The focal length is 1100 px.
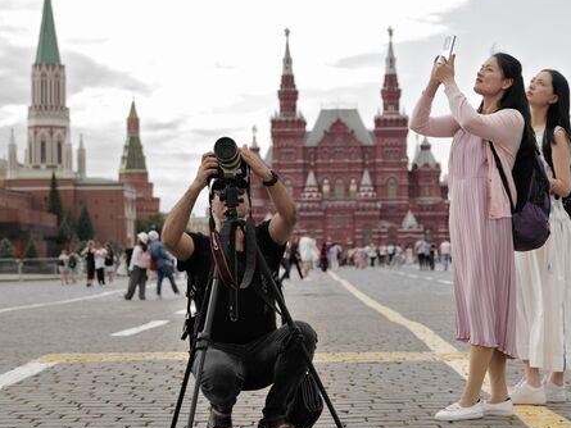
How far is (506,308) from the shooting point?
5.49 m

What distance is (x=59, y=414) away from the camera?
5.96 m

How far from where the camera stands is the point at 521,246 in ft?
18.3

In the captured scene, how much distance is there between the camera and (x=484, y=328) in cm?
540

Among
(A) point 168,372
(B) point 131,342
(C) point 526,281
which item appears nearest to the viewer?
(C) point 526,281

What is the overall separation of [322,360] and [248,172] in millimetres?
3969

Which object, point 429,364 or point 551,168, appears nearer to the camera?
point 551,168

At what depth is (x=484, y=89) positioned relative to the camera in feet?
18.7

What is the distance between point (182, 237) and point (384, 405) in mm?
1779

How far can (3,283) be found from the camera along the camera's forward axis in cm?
3827

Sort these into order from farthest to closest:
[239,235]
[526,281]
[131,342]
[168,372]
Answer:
[131,342]
[168,372]
[526,281]
[239,235]

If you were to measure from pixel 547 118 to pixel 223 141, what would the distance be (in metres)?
2.57

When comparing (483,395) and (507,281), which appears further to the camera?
(483,395)

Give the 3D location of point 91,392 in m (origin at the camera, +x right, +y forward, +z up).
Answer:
(-1.20, 6.86, -1.11)

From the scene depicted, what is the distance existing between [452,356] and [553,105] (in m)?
2.88

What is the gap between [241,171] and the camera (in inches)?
187

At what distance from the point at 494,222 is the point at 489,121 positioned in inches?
19.9

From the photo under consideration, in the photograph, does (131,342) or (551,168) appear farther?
(131,342)

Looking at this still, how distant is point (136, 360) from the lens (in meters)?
8.84

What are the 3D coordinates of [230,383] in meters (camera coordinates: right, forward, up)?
(-0.25, 5.07, -0.78)

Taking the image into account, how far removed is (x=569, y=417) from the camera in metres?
5.63

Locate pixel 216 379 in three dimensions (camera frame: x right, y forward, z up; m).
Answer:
(-0.32, 5.04, -0.76)

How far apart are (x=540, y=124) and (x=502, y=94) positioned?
823 millimetres
